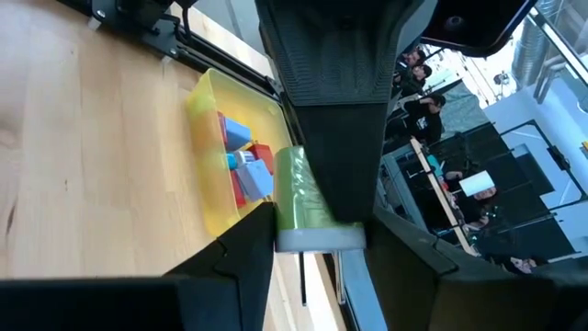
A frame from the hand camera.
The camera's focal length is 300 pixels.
**Question:** How far is it from the surface at (432,240) over to the surface at (552,192) (metres)? No need to be exact. Return JSON.
**Answer:** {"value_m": 4.7}

**Question:** Quick one: the surface at (132,73) nearer the lens than the surface at (308,268)? Return JSON.
**Answer:** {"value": true}

**Question:** Could you estimate how far the surface at (552,192) is from the camera (metres)? No need to be exact. Return JSON.
**Answer:** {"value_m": 3.6}

**Question:** I need to know if the surface at (432,240) is closer than 0.2 m to the camera. Return JSON.
**Answer:** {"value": true}

**Question:** Estimate how far from the lens the surface at (532,208) is. [metres] No need to be exact. Return JSON.
**Answer:** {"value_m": 3.6}

